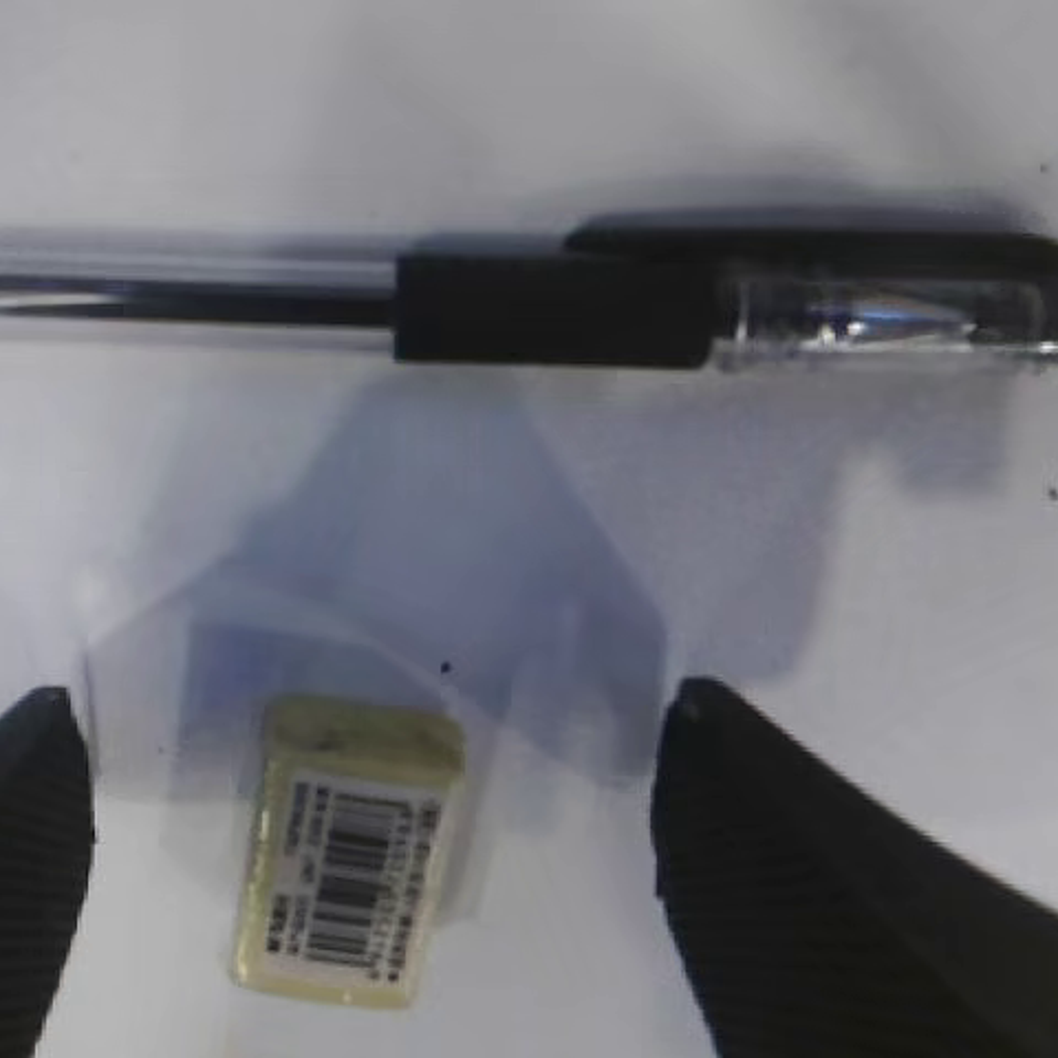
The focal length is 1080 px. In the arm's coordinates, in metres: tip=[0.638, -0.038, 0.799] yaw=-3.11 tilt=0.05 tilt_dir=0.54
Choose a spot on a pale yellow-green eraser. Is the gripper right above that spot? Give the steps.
Pale yellow-green eraser: pixel (353, 825)
Spot straight below the gripper: (364, 713)
Offset right in the image ≈ -0.001 m
Offset up in the image ≈ -0.007 m
Image right, in the arm's axes = (cos(yaw), sin(yaw)) = (cos(-3.11), sin(-3.11)) = (-1.000, -0.032)
Image up, in the arm's axes = (-sin(yaw), cos(yaw)) = (0.032, -1.000)
Move = offset right · image right + offset up · image up = -0.001 · (-1.000, -0.032) + (-0.007) · (0.032, -1.000) = (0.001, 0.007) m
Target = tip + move = (0.638, -0.038) + (0.001, 0.007) = (0.639, -0.031) m
Length of the move = √(0.001² + 0.007²) = 0.007 m
Lined up (within 0.02 m)? 0.007 < 0.02, so yes
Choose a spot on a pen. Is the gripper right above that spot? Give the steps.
Pen: pixel (657, 298)
Spot straight below the gripper: (364, 713)
Offset right in the image ≈ 0.027 m
Offset up in the image ≈ 0.047 m
Image right, in the arm's axes = (cos(yaw), sin(yaw)) = (cos(-3.11), sin(-3.11)) = (-1.000, -0.032)
Image up, in the arm's axes = (-sin(yaw), cos(yaw)) = (0.032, -1.000)
Move = offset right · image right + offset up · image up = 0.027 · (-1.000, -0.032) + 0.047 · (0.032, -1.000) = (-0.025, -0.048) m
Target = tip + move = (0.638, -0.038) + (-0.025, -0.048) = (0.613, -0.086) m
Length of the move = √((-0.025)² + (-0.048)²) = 0.054 m
Lined up (within 0.02 m)? 0.054 ≥ 0.02, so no
